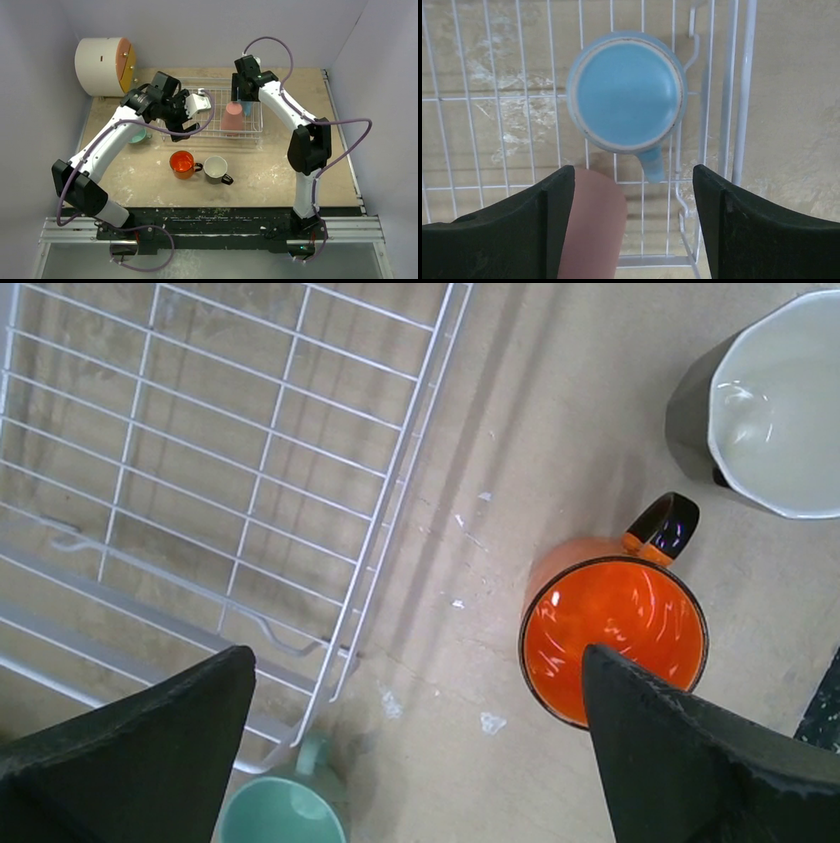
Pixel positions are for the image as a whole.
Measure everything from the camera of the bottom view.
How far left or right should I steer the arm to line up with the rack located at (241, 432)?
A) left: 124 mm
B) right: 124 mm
A
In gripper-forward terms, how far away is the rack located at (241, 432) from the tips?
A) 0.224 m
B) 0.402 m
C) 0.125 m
A
